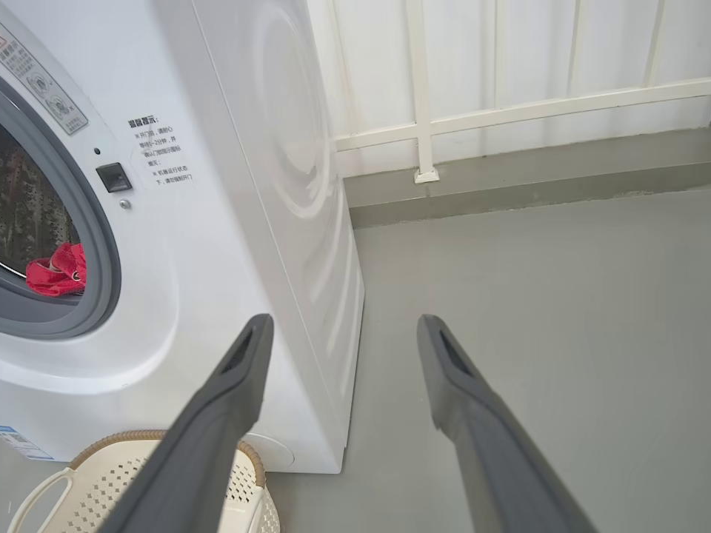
<question>What's the depth of the spot at pixel (272, 454) in this frame?
a: 48.8 cm
b: 87.9 cm</question>
<answer>a: 48.8 cm</answer>
<question>What's the depth of the white railing at (526, 111) in this frame?
a: 116.4 cm
b: 57.1 cm</question>
<answer>a: 116.4 cm</answer>
<question>What's the depth of the spot at pixel (586, 203) in this frame?
a: 25.8 cm
b: 53.0 cm
c: 109.2 cm
d: 225.0 cm</question>
<answer>c: 109.2 cm</answer>
<question>What's the depth of the spot at pixel (415, 204) in this frame?
a: 58.4 cm
b: 477.8 cm
c: 117.6 cm
d: 237.1 cm</question>
<answer>c: 117.6 cm</answer>
<question>What's the depth of the spot at pixel (563, 133) in this frame?
a: 130.3 cm
b: 262.6 cm</question>
<answer>a: 130.3 cm</answer>
<question>What's the depth of the spot at pixel (622, 397) in this frame?
a: 56.5 cm
b: 34.0 cm</question>
<answer>a: 56.5 cm</answer>
<question>i need the depth for the spot at pixel (458, 57)
a: 25.0 cm
b: 247.2 cm
c: 53.7 cm
d: 115.3 cm</question>
<answer>d: 115.3 cm</answer>
<question>If you measured straight from the white railing at (526, 111) to the spot at pixel (563, 133) with a ruler, what would you get?
a: 7.7 cm
b: 13.5 cm
c: 41.6 cm
d: 23.7 cm</question>
<answer>d: 23.7 cm</answer>
